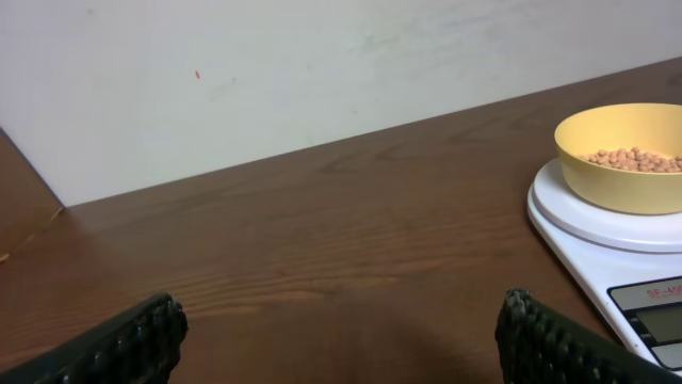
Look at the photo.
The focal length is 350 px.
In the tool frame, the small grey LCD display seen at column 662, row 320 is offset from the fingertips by 19.8 cm right, 9.2 cm down and 8.5 cm forward.
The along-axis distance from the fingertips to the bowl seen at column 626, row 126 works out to 23.6 cm.
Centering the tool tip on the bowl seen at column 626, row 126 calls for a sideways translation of 25.8 cm right.
